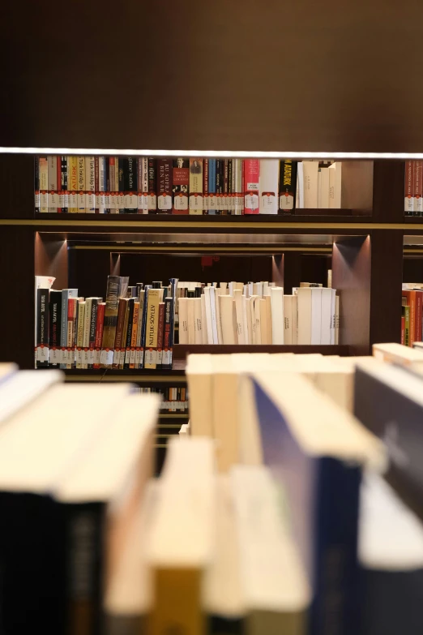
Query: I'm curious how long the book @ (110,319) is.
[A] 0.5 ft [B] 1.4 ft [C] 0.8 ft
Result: C
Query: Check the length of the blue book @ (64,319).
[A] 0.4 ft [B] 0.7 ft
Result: B
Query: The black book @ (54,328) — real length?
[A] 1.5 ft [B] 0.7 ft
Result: B
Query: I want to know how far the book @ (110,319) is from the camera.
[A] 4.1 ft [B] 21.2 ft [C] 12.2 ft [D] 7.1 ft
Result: D
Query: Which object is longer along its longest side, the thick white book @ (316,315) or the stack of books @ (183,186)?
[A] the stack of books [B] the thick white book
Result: A
